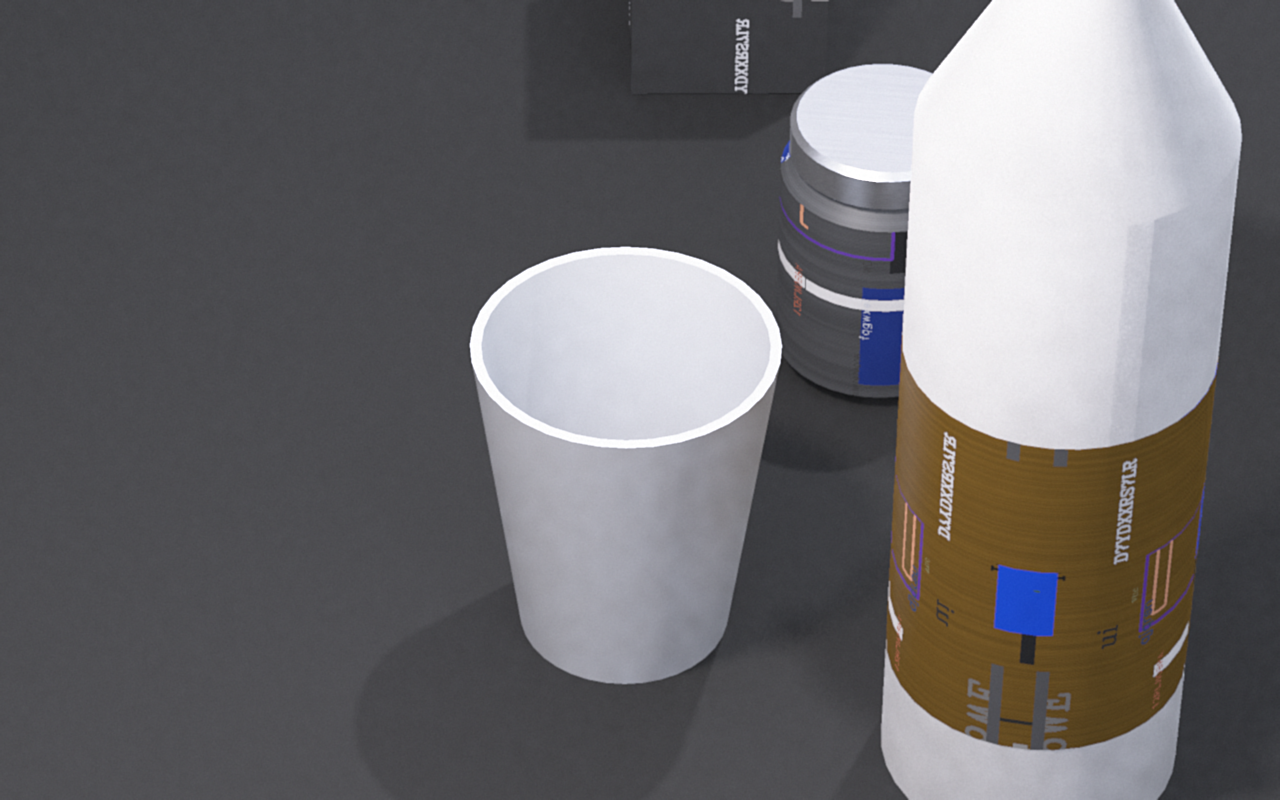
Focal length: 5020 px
- For this image, determine the depth of the cup located at (617, 510). In cm, please.
- Roughly 146 cm.
- In this picture, how far from the camera is the point at (1202, 768) (cm)?
- Roughly 149 cm.
- What distance separates the jar located at (847, 228) from the point at (4, 635) (cm)?
- Roughly 29 cm.
- The jar located at (847, 228) is how far from the camera (cm)?
- Roughly 157 cm.
- From where this photo was taken, how far away is the point at (642, 543) (cm)?
- Roughly 147 cm.
- Camera-to-point at (1212, 531) range (cm)?
- Roughly 157 cm.
